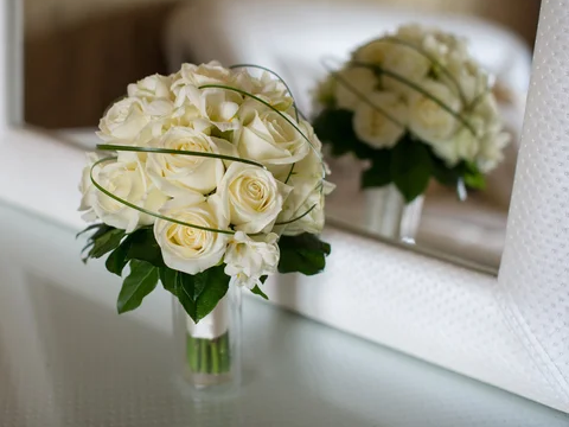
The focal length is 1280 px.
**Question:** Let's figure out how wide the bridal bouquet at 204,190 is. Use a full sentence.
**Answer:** The bridal bouquet at 204,190 is approximately 20.7 centimeters in width.

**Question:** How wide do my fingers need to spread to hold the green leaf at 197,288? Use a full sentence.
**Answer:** The green leaf at 197,288 is roughly 5.6 centimeters across.

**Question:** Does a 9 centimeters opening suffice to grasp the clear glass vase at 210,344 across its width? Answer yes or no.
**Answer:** yes

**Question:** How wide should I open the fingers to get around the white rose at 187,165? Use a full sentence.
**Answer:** Width-wise, the white rose at 187,165 comes in at 7.4 centimeters.

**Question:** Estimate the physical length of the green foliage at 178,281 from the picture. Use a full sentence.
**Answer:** Lengthwise, the green foliage at 178,281 comes in at around 21.5 centimeters.

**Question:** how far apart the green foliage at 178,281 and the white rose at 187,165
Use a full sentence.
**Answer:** The white rose at 187,165 lies at a distance from the green foliage at 178,281 of about 11.2 centimeters.

